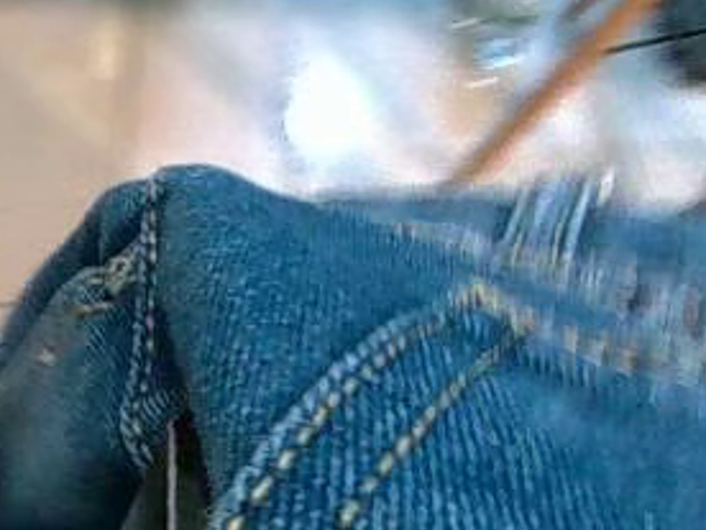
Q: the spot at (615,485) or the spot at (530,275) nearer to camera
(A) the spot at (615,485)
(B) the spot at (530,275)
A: A
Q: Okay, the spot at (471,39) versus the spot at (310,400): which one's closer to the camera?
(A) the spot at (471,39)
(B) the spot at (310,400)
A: B
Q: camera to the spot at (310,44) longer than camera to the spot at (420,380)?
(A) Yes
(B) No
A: A
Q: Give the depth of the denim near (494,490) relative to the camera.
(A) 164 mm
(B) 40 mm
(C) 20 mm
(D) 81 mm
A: D
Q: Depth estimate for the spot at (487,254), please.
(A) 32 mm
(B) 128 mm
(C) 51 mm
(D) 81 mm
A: B
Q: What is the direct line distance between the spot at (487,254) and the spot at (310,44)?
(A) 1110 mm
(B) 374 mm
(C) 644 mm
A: A
